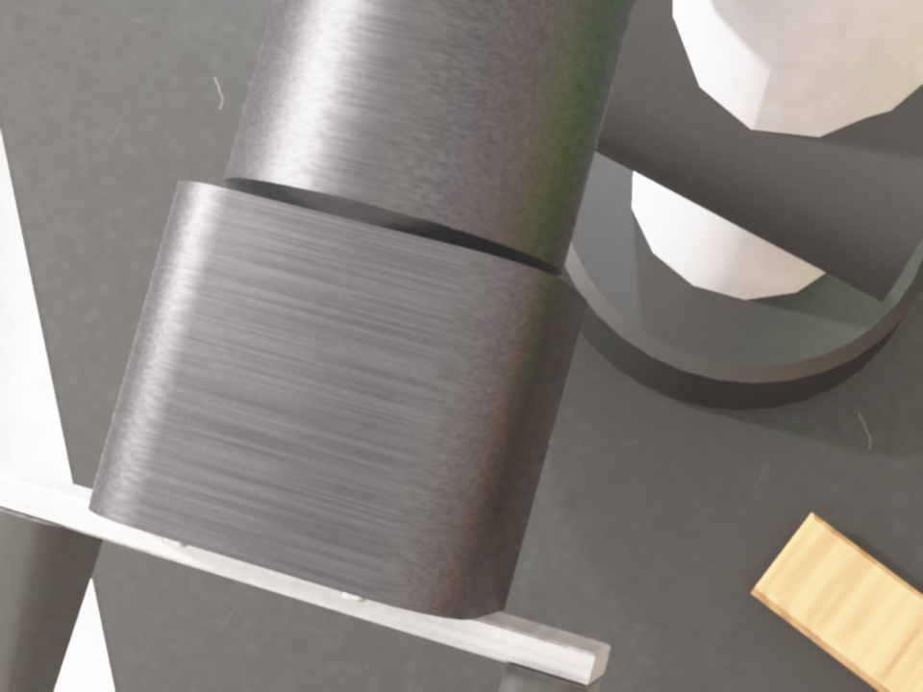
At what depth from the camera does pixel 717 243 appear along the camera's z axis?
1.623 feet

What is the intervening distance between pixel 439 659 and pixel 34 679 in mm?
212

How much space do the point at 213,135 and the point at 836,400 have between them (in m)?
0.224

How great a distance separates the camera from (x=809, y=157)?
419 millimetres

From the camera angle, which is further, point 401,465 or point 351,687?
point 351,687

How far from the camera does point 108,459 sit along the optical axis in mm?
306

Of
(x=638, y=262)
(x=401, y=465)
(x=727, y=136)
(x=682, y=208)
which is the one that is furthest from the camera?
(x=638, y=262)

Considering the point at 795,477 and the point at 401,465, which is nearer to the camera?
the point at 401,465

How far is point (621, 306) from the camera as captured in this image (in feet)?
1.721

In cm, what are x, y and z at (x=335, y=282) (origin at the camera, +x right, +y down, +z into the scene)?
(-2.2, -1.1, 29.5)

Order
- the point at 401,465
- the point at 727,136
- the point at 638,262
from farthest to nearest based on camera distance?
the point at 638,262 > the point at 727,136 > the point at 401,465

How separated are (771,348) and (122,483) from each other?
0.879 feet

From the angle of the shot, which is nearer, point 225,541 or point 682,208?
point 225,541

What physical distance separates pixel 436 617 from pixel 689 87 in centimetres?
17.4

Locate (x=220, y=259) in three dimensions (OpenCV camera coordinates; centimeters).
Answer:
(-4.2, -1.5, 30.0)

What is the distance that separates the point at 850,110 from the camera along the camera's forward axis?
0.403m

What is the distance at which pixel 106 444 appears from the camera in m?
0.309

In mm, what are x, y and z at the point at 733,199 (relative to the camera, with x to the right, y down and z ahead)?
(69, -37, 441)

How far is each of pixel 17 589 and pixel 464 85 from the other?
4.94 inches

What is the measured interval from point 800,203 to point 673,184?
1.58 inches

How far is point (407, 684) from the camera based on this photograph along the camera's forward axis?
520 millimetres

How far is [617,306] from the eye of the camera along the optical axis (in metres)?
0.525

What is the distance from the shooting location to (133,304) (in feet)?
1.844
